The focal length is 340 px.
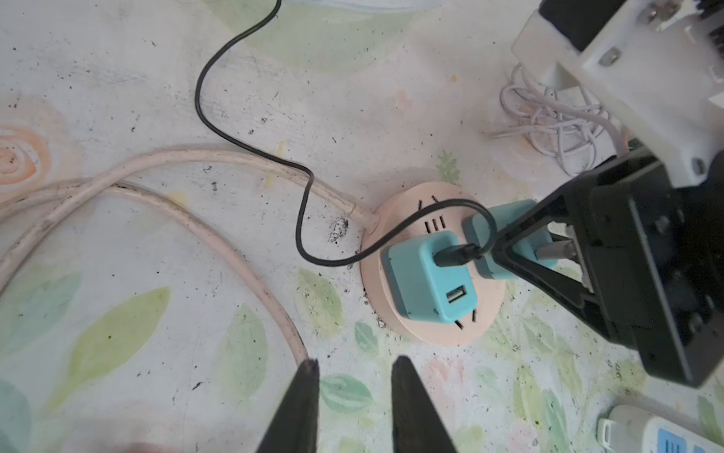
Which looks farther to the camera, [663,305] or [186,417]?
[186,417]

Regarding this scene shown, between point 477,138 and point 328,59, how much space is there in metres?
0.142

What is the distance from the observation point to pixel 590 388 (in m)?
0.303

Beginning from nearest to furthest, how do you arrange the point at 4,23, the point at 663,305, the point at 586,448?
the point at 663,305
the point at 4,23
the point at 586,448

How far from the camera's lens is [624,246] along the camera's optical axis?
12.1 cm

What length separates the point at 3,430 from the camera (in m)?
0.167

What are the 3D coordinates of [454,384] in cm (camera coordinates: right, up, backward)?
(6.5, -10.1, -25.6)

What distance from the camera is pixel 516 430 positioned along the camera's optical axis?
0.270 meters

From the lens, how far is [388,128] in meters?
0.265

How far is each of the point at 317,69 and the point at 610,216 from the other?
0.674 feet

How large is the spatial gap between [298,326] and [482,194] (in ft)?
0.580

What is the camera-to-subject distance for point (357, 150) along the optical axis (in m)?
0.252

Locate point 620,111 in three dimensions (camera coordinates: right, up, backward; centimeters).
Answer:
(10.0, 4.2, -13.1)

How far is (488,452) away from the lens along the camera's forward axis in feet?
0.851

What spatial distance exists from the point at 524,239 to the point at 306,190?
139 millimetres

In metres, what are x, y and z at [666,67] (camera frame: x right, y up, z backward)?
(0.117, 0.057, -0.127)

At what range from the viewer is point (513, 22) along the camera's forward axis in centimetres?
33.9

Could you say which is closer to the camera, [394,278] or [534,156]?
[394,278]

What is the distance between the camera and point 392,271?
0.214 m

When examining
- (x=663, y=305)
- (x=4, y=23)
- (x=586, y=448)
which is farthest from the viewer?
(x=586, y=448)

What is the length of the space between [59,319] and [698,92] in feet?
0.967

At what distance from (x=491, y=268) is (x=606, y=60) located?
0.129 m

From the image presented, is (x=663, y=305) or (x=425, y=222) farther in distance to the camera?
(x=425, y=222)
